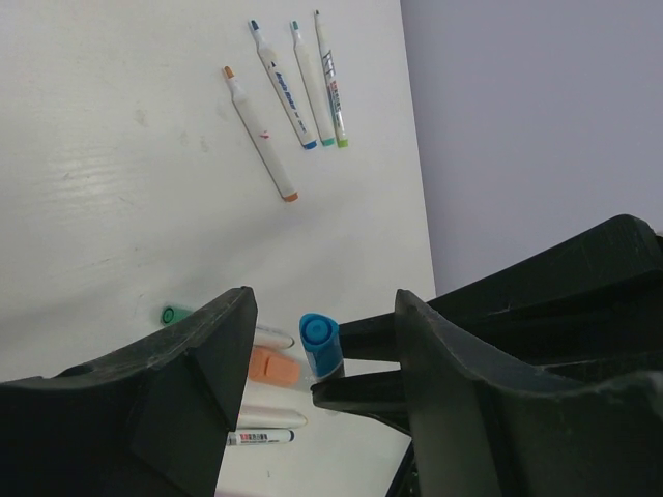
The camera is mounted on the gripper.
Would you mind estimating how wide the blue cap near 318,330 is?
Roughly 1.2 cm.
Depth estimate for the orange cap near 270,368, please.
Roughly 29.5 cm.
